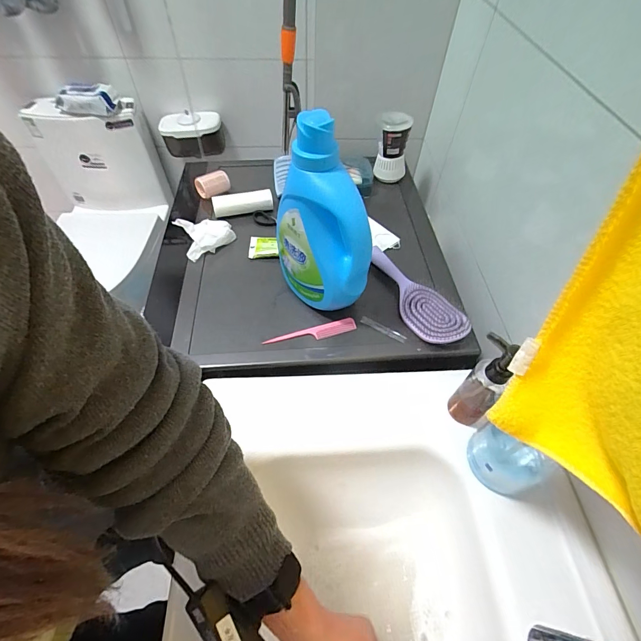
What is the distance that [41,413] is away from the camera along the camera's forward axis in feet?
0.609

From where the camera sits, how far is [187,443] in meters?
0.271

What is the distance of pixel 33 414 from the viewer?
18.4 cm

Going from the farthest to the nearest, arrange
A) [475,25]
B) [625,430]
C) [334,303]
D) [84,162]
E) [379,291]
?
[84,162] → [475,25] → [379,291] → [334,303] → [625,430]

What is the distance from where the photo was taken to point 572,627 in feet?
1.305

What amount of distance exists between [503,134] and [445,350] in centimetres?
54.2

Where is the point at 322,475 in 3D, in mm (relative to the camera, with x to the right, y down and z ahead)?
(3, 214, 498)

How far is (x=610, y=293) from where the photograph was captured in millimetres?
253

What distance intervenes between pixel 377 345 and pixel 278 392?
172mm

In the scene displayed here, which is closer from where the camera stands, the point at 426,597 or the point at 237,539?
the point at 237,539

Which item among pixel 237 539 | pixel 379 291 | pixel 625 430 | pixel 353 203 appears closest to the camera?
pixel 625 430

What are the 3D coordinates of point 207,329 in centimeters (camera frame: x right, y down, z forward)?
(-18.5, 1.5, 58.7)

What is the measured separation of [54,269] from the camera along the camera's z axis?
172 millimetres

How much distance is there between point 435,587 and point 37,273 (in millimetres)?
554

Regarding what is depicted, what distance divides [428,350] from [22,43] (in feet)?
4.765

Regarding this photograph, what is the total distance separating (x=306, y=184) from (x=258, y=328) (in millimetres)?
241

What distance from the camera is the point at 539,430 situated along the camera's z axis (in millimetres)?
315

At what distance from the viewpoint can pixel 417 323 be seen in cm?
58.9

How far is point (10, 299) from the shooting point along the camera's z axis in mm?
149

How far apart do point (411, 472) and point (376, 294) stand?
28.8 cm

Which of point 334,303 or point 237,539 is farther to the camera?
point 334,303

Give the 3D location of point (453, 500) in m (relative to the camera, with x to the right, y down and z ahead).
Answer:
(0.181, 0.244, 0.488)

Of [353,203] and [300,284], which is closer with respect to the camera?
[353,203]
